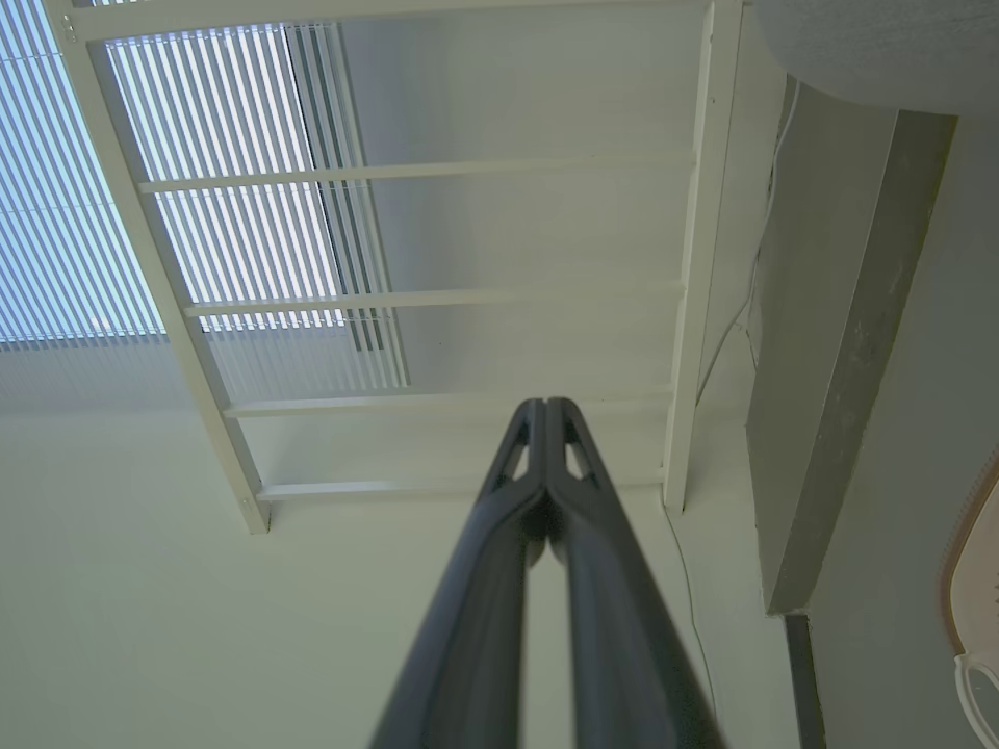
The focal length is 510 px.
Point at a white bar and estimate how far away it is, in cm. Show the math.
Location: (417, 170)
Endpoints: (139, 184), (693, 157)
Size in the image = √((693 - 139)² + (184 - 157)²) = 555 px
Physical size ≈ 82.4 cm
Distance from the camera = focal length · physical size / size in the image = 510 · 82.4 / 555 = 75.7 cm
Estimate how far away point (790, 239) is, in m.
0.826
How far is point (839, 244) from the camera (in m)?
0.691
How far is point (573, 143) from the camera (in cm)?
93.9
